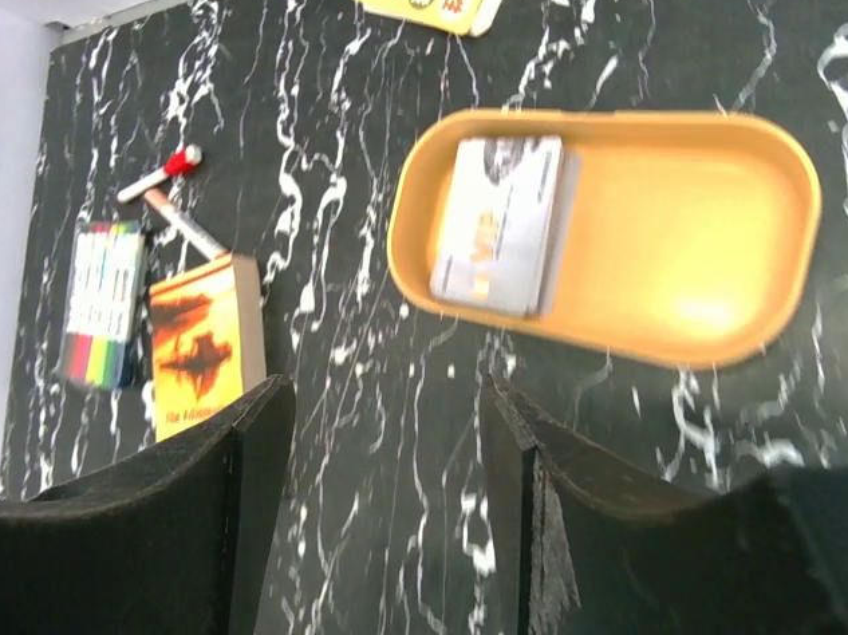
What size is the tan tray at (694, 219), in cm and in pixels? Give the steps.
Real size ~ 19.0 cm
Edges: (400, 179), (807, 260)
Size in pixels = sqrt((807 - 400)**2 + (260 - 179)**2) = 415 px
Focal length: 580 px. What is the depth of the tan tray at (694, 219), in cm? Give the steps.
Depth = focal length * real size / size in pixels = 580 * 19.0 / 415 = 26.6 cm
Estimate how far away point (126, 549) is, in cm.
6.0
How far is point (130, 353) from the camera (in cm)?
49.5
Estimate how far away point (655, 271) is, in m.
0.27
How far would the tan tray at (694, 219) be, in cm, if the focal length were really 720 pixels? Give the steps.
Depth = focal length * real size / size in pixels = 720 * 19.0 / 415 = 33.0 cm
